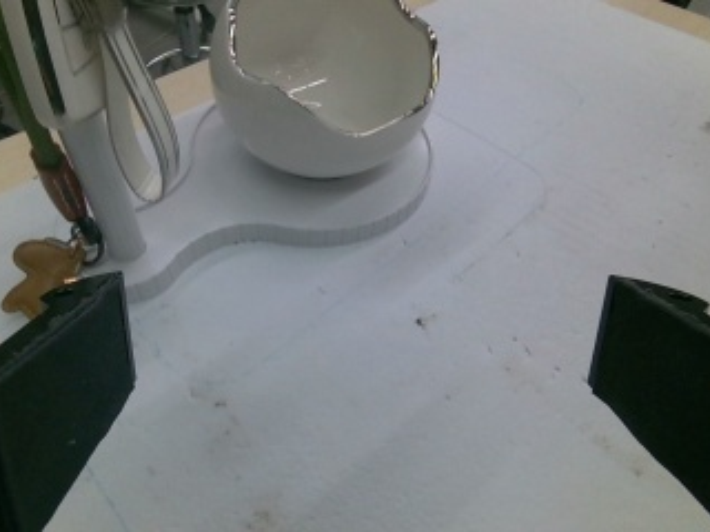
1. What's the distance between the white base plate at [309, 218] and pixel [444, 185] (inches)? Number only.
4.2
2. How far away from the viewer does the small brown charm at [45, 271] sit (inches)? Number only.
9.3
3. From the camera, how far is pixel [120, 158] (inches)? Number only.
8.4
